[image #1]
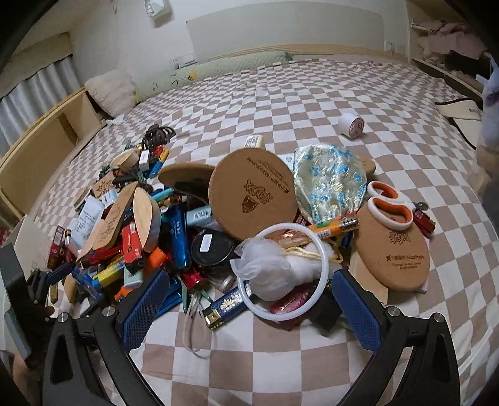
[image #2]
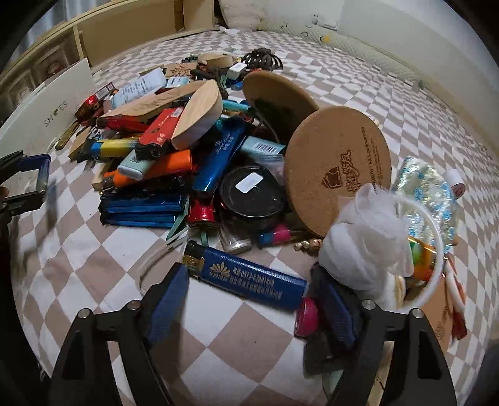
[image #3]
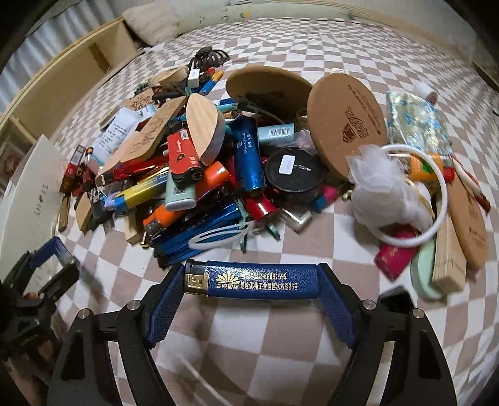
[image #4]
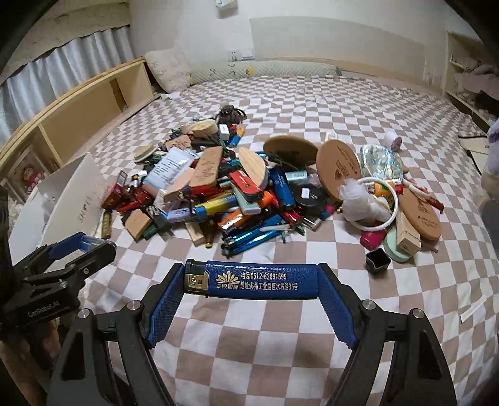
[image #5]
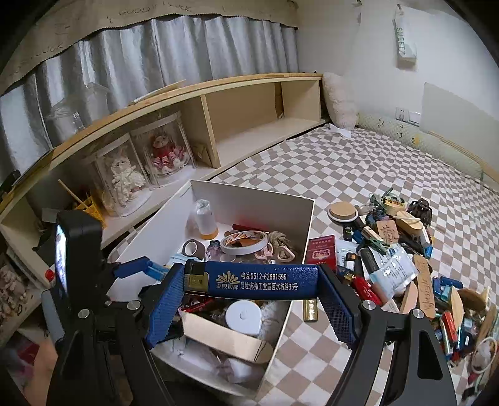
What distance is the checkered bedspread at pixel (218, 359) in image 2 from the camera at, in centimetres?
Approximately 9.1 centimeters.
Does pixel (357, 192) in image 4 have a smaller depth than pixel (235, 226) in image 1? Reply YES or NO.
NO.
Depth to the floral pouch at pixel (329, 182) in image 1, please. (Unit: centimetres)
Approximately 17.6 centimeters.
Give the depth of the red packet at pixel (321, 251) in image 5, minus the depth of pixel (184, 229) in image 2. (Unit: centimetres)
21.1 centimeters.
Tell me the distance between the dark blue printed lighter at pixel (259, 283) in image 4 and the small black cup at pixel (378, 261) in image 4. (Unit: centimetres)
Approximately 16.3 centimeters.
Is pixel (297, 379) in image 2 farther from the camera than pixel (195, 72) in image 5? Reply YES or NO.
NO.
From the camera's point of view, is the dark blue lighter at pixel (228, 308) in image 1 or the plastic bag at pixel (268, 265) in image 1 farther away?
The dark blue lighter.
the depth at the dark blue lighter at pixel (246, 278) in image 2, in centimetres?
Approximately 11.0 centimeters.
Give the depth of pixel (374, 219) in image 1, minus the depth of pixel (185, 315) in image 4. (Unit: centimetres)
-4.1 centimeters.
